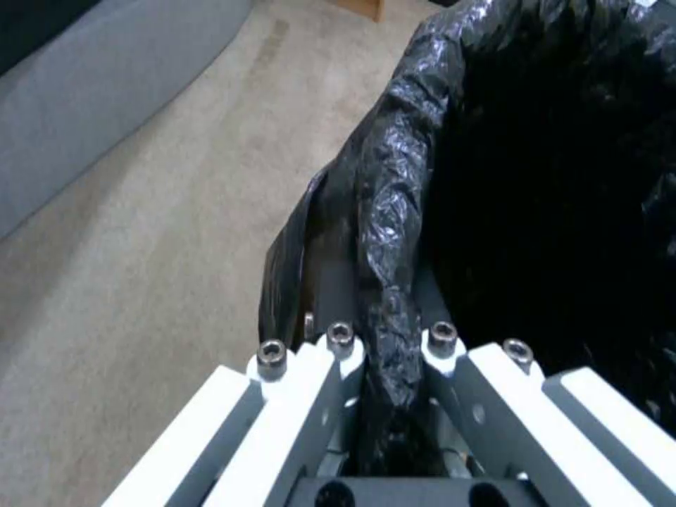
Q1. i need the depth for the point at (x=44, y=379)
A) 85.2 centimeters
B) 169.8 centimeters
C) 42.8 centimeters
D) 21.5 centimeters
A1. C

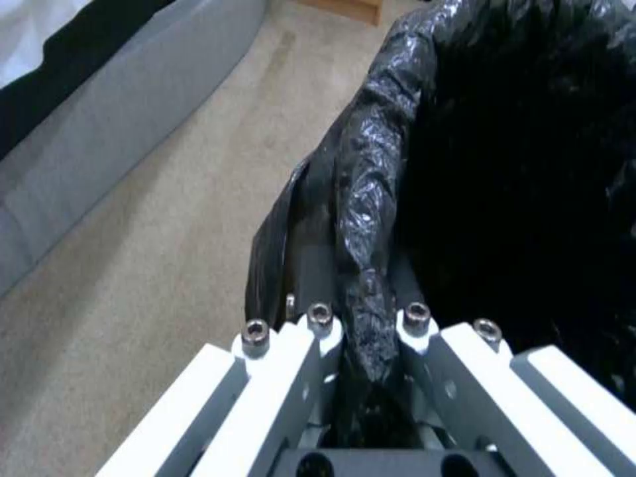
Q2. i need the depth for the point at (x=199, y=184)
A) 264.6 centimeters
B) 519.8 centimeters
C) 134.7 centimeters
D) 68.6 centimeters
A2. D

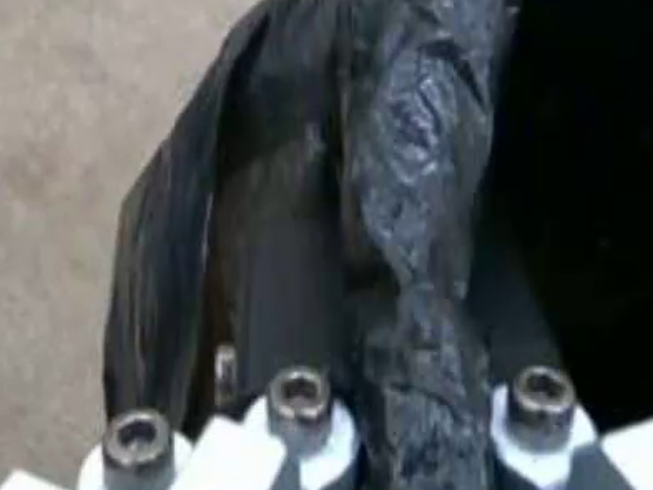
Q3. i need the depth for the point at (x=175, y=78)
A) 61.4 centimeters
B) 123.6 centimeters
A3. A

